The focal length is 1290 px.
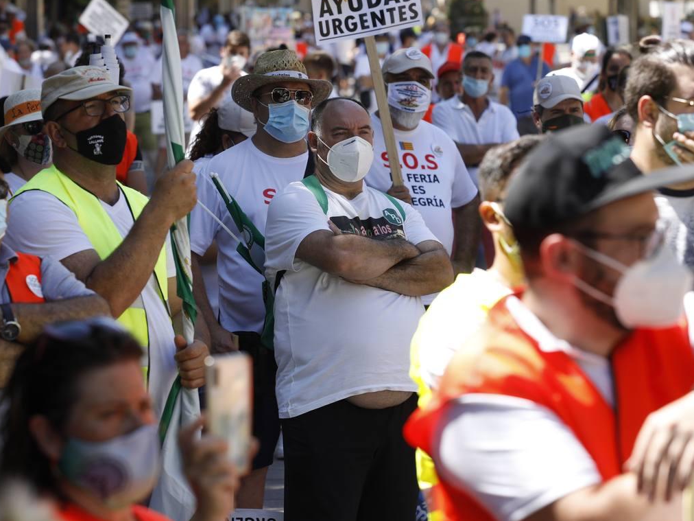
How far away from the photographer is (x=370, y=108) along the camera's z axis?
648 inches

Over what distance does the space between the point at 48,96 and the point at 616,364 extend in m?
2.86

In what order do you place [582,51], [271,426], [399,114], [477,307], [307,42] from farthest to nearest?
1. [307,42]
2. [582,51]
3. [399,114]
4. [271,426]
5. [477,307]

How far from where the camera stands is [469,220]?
7.51 metres

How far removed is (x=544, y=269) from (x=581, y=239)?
0.30ft

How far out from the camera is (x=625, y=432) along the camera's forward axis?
220 cm

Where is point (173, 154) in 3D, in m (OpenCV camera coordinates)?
(-0.58, -0.36, 4.35)

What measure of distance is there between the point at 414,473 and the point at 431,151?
282 centimetres

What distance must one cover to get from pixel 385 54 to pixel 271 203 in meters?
18.3

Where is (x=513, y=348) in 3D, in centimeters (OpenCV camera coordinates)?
(29, 15, 222)

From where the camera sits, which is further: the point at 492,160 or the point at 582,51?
the point at 582,51

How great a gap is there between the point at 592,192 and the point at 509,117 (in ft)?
25.2

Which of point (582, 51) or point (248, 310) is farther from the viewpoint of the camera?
point (582, 51)

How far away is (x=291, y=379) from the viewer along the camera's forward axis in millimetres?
4666

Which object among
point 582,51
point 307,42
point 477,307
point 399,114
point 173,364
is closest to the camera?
point 477,307

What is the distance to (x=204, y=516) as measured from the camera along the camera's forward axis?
7.65 feet

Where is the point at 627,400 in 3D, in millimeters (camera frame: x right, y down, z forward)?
(483, 241, 2210)

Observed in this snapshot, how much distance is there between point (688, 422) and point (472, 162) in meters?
7.07

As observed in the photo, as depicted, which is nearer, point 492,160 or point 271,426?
point 492,160

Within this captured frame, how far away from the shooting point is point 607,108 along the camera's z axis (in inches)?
383

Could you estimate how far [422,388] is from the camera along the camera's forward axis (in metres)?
3.04

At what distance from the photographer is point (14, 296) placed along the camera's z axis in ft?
12.5

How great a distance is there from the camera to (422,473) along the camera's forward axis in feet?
9.67
